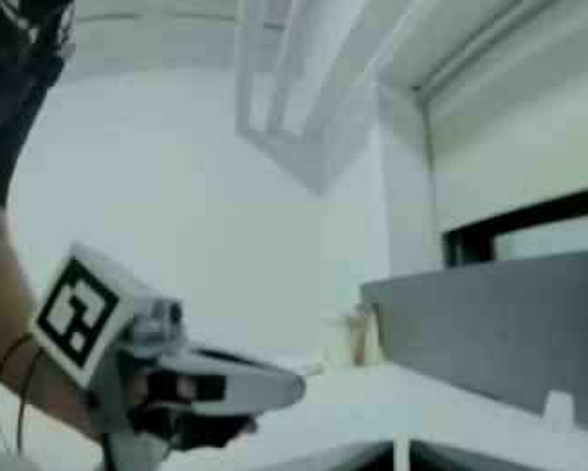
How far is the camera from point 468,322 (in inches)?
15.42

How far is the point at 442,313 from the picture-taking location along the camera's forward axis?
1.526 ft

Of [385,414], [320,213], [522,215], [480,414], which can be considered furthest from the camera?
[320,213]

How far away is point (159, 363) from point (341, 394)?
0.482 meters

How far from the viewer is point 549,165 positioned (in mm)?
480

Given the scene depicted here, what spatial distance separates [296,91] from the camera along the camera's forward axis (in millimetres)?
1953

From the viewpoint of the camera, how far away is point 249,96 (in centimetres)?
149.7

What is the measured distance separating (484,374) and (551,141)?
1.942ft

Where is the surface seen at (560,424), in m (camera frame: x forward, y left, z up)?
(0.177, -0.332, -0.237)

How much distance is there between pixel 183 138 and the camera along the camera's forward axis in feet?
5.786

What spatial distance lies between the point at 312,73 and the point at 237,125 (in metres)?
0.528

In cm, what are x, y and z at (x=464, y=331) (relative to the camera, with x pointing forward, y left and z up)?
(40.1, -30.2, -16.5)

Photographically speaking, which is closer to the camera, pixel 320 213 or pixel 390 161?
pixel 390 161

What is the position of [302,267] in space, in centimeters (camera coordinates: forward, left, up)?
(164.6, -4.4, -18.8)

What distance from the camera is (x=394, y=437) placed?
12.04 inches

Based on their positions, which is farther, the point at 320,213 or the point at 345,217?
the point at 320,213

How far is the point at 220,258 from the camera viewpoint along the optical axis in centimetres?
160.8

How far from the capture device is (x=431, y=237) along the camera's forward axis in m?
0.914

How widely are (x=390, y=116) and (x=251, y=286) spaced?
111.0 centimetres

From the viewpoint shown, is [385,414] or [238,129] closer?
[385,414]

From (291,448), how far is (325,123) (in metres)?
1.671

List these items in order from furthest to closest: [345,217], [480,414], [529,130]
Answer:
[345,217] → [529,130] → [480,414]

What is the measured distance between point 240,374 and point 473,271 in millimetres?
399
